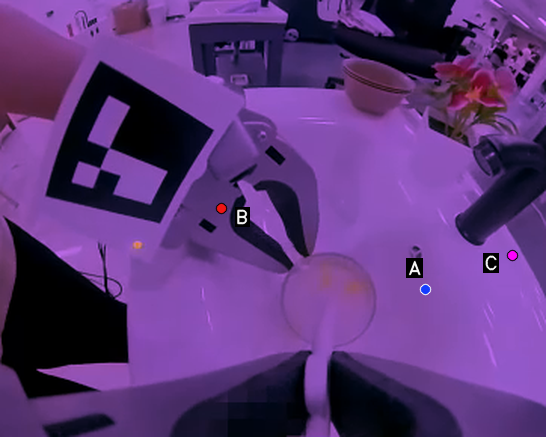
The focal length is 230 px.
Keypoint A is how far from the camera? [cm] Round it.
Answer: 18 centimetres
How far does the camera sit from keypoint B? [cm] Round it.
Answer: 15 centimetres
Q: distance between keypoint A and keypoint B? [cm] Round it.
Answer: 20 centimetres
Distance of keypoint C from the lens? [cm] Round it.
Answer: 17 centimetres
